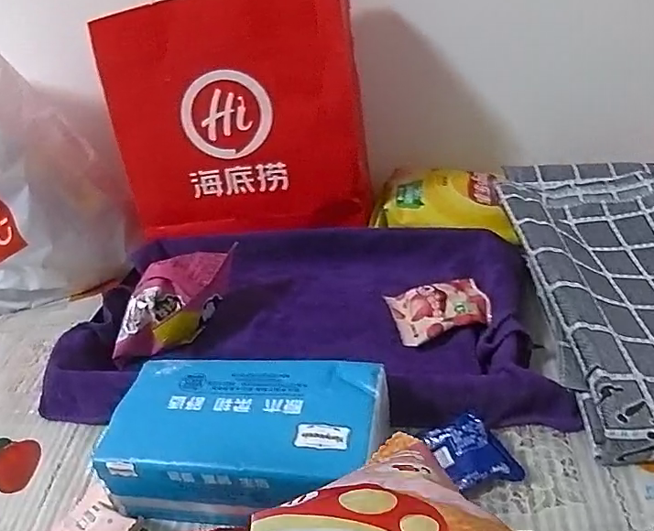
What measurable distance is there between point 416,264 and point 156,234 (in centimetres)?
26.1

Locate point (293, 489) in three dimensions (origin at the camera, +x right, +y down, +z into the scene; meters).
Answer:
(-0.017, 0.107, 0.256)

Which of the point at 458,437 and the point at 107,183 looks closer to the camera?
the point at 458,437

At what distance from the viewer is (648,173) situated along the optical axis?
0.50 metres

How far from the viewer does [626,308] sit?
1.224 feet

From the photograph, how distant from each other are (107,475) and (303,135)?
12.70 inches

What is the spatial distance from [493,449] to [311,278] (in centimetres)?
25.9

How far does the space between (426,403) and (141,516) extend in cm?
18.6

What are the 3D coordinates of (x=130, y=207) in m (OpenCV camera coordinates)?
(-0.211, -0.070, 0.587)

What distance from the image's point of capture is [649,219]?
468mm

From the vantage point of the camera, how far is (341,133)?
48.1 centimetres

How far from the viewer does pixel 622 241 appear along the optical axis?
0.46 m

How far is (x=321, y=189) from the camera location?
1.670 feet

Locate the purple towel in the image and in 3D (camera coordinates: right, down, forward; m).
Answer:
(310,298), at (-0.014, 0.028, 0.481)

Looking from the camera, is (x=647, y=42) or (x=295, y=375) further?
(x=647, y=42)

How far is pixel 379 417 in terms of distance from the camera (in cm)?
28.2

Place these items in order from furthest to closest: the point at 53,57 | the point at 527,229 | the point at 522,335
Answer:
the point at 53,57 > the point at 527,229 > the point at 522,335

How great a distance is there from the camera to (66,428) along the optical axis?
38.4 cm
